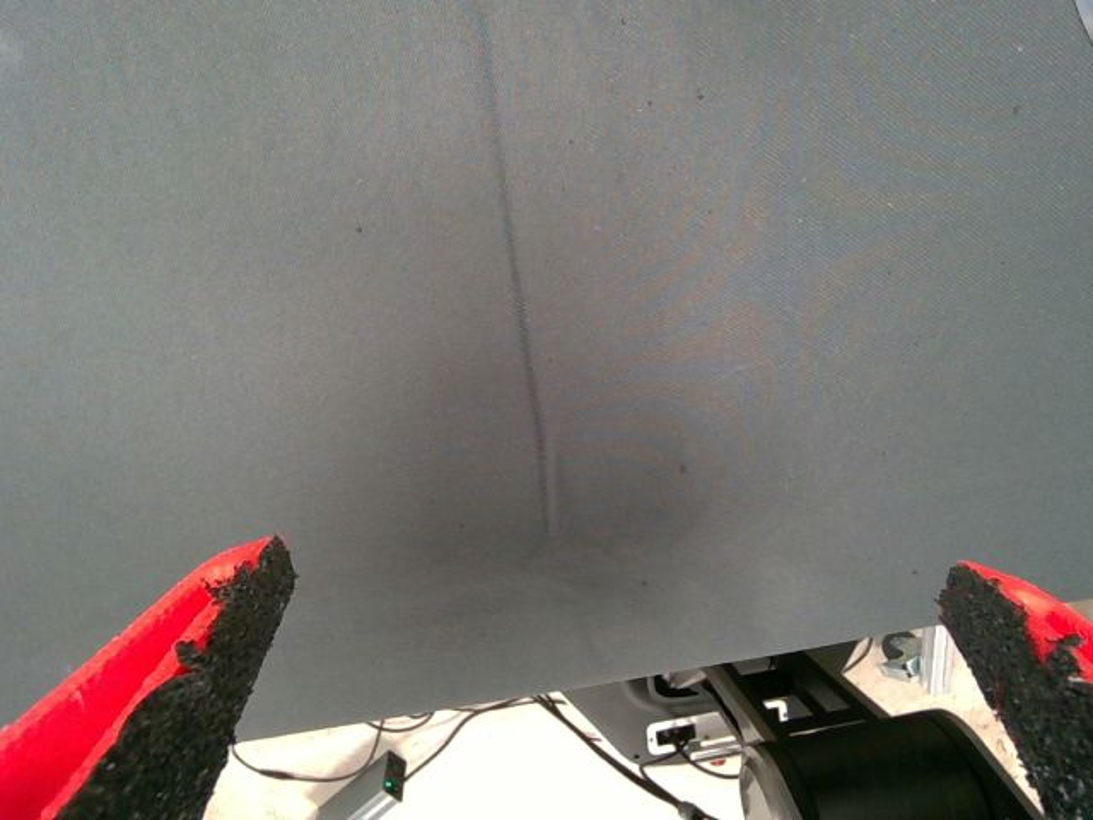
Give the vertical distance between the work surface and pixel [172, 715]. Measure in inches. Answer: 5.8 in.
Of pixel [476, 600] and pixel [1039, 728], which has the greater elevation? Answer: Pixel [1039, 728].
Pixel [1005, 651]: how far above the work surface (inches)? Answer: 5.6 in.
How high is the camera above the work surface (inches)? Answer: 8.0 in.
